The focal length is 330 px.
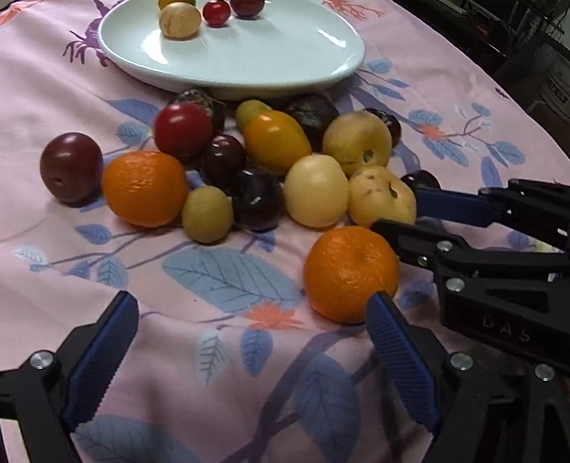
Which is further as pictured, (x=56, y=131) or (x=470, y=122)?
(x=470, y=122)

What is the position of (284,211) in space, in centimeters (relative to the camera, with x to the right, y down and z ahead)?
(0.0, -1.1, 18.4)

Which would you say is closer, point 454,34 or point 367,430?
point 367,430

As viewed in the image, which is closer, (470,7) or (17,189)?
(17,189)

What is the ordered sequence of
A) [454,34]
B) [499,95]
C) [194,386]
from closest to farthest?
[194,386] → [499,95] → [454,34]

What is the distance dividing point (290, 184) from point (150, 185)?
7.3 centimetres

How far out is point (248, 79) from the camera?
0.808 ft

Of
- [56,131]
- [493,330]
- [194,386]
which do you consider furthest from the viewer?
[56,131]

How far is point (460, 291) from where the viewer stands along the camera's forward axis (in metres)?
0.102

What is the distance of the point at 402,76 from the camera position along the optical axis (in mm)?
314

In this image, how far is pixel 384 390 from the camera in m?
0.118

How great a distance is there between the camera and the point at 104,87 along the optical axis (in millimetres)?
218

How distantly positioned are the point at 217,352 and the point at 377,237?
0.287 feet

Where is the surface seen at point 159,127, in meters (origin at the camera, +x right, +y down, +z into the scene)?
(-0.068, -0.057, 0.163)

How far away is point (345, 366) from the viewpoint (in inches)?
4.72

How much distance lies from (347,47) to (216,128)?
184mm

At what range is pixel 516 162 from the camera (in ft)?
0.898

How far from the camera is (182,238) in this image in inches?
6.50

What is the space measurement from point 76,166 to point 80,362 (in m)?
0.118

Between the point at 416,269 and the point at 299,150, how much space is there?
3.81 inches

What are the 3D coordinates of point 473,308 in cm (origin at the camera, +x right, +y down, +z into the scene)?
(6.7, 2.8, 9.9)

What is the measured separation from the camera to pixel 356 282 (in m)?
0.135

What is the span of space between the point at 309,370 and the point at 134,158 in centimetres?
12.5
